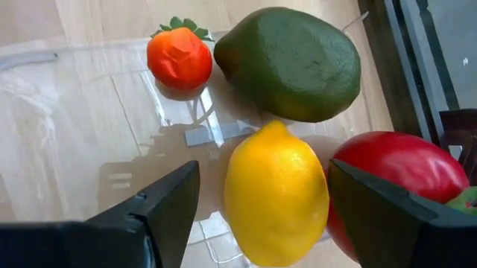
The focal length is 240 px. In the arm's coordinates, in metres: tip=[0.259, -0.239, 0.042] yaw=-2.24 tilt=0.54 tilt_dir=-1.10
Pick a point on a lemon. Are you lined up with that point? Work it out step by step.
Lemon: at (276, 194)
Where the gripper would land: (260, 176)
Offset right in the picture ≈ 0.003 m
Offset up in the picture ≈ -0.008 m
Picture right, in the arm's axes = (cos(yaw), sin(yaw)) = (cos(-2.24), sin(-2.24)) = (-0.620, -0.784)
Picture up, in the arm's axes = (-sin(yaw), cos(yaw)) = (0.784, -0.620)
Move = offset right × picture right + offset up × picture up = 0.003 × (-0.620, -0.784) + (-0.008) × (0.784, -0.620) = (-0.008, 0.003) m
New position = tip + move = (0.259, -0.239) + (-0.008, 0.003) = (0.251, -0.236) m
Distance to move = √((-0.008)² + 0.003²) = 0.009 m
Lined up (within 0.02 m)? 0.009 < 0.02, so yes
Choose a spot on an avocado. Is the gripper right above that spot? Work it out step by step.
Avocado: at (290, 63)
Where the gripper would land: (260, 176)
Offset right in the picture ≈ 0.012 m
Offset up in the picture ≈ 0.050 m
Picture right, in the arm's axes = (cos(yaw), sin(yaw)) = (cos(-2.24), sin(-2.24)) = (-0.620, -0.784)
Picture up, in the arm's axes = (-sin(yaw), cos(yaw)) = (0.784, -0.620)
Move = offset right × picture right + offset up × picture up = 0.012 × (-0.620, -0.784) + 0.050 × (0.784, -0.620) = (0.032, -0.040) m
New position = tip + move = (0.259, -0.239) + (0.032, -0.040) = (0.291, -0.279) m
Distance to move = √(0.032² + (-0.040)²) = 0.051 m
Lined up (within 0.02 m)? 0.051 ≥ 0.02, so no
